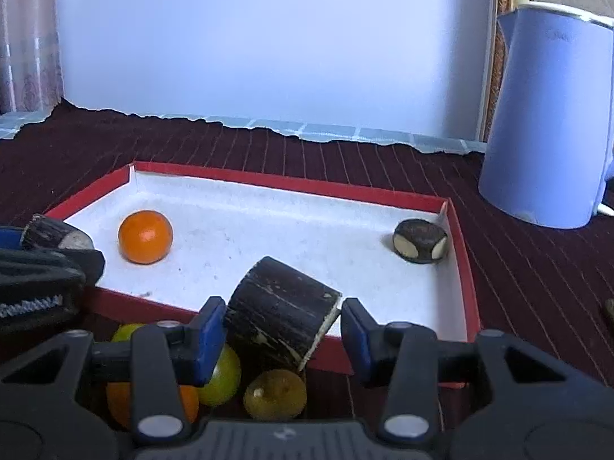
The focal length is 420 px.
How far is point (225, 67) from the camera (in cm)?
99.3
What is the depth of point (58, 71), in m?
1.174
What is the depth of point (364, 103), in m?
0.911
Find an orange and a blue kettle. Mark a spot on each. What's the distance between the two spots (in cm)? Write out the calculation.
Orange: pixel (146, 234), depth: about 30.2 cm
Blue kettle: pixel (550, 160), depth: about 37.2 cm
Offset across the image: about 38.5 cm
Depth offset = 37.2 - 30.2 = 7.0 cm
Distance = sqrt(offset across the image^2 + depth offset^2) = sqrt(38.5^2 + 7.0^2) = 39.1 cm
